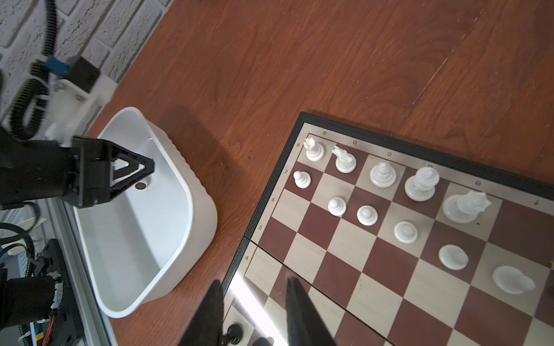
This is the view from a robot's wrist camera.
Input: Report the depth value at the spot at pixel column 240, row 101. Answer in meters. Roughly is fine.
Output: Close to 0.32 meters.
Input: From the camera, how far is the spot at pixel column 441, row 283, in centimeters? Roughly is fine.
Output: Maybe 19 centimeters.
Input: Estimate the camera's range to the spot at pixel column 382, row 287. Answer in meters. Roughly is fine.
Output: It's about 0.20 meters away.
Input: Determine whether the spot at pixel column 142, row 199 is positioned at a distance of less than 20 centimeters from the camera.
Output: Nope
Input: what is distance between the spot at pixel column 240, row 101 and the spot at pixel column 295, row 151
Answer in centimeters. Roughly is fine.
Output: Somewhere around 13 centimeters.
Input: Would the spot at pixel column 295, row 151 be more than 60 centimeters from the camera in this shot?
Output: Nope
